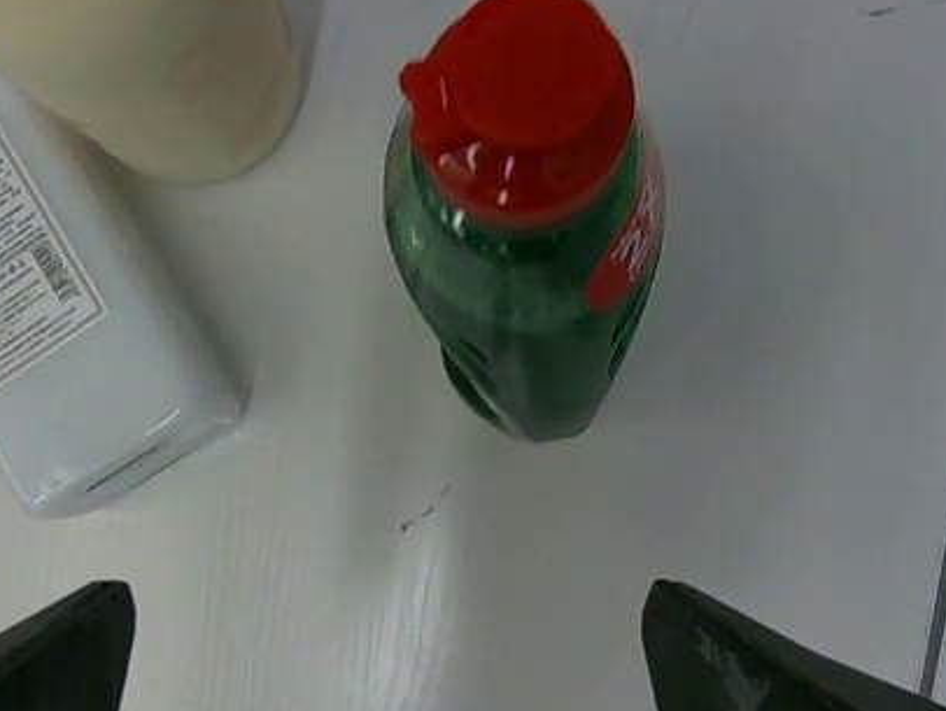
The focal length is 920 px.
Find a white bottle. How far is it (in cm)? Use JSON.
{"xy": [45, 304], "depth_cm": 28.9}
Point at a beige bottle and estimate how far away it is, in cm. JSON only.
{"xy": [138, 24], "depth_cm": 21.7}
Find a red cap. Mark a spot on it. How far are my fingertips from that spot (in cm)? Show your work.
Where the fingertips would meet: at (383, 602), depth ≈ 14.9 cm
Red cap: at (520, 94), depth ≈ 11.9 cm
Ahead = object depth - fingertip depth = 11.9 - 14.9 = -3.0 cm
Right of the fingertips ≈ 1.8 cm
Down from the fingertips ≈ -7.0 cm
Distance = √(ahead² + right² + down²) = √((-3.0)² + 1.8² + (-7.0)²) = 7.8 cm
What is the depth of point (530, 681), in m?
0.320
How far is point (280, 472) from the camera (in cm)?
32.8
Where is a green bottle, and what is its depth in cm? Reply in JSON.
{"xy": [520, 169], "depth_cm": 12.3}
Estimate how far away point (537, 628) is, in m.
0.319
